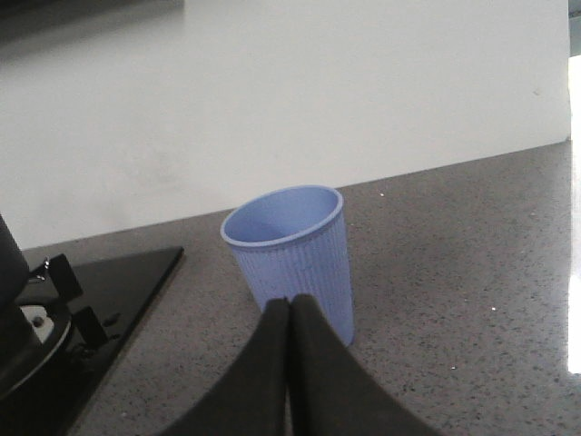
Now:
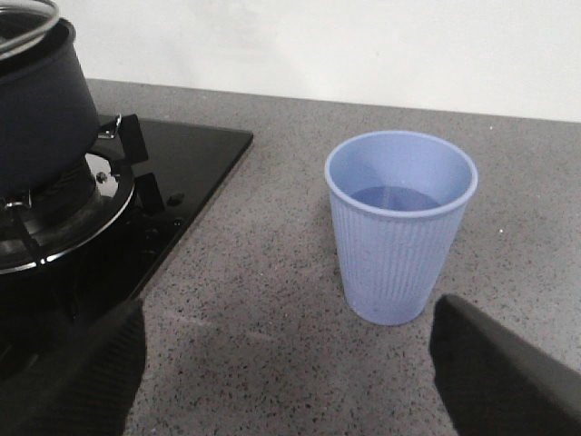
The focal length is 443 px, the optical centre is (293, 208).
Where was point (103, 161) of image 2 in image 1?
[38, 308]
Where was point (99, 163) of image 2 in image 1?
[35, 310]
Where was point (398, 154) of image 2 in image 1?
[286, 206]
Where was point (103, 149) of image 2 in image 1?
[37, 298]
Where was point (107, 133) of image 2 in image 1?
[38, 277]
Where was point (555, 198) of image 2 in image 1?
[448, 221]
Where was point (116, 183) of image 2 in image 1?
[52, 322]
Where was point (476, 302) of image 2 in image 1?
[397, 318]
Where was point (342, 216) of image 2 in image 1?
[243, 263]
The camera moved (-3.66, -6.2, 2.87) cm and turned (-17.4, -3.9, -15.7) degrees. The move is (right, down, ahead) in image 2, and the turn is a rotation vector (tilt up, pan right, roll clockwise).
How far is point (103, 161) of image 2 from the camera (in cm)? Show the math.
Same point in image 1: (38, 308)
Lens distortion: small
Corrected for the turn = (38, 308) rotated by (17.4, 3.9, 15.7) degrees = (78, 106)
Shift in y = 106 − 161 = -55 px
Pixels from centre = 106 − 208 = -102 px
Depth = (focal length × move down − pixels from centre × move ahead) ÷ shift = (443 × (-6.2) − (-102) × 2.87) ÷ (-55) = (-2746.6 − (-292.74)) ÷ (-55) = -2453.86 ÷ (-55) = 44.6 cm
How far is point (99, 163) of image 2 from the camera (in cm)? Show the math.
Same point in image 1: (35, 310)
Lens distortion: small
Corrected for the turn = (35, 310) rotated by (17.4, 3.9, 15.7) degrees = (75, 107)
Shift in y = 107 − 163 = -56 px
Pixels from centre = 107 − 208 = -101 px
Depth = (focal length × move down − pixels from centre × move ahead) ÷ shift = (443 × (-6.2) − (-101) × 2.87) ÷ (-56) = (-2746.6 − (-289.87)) ÷ (-56) = -2456.73 ÷ (-56) = 43.9 cm
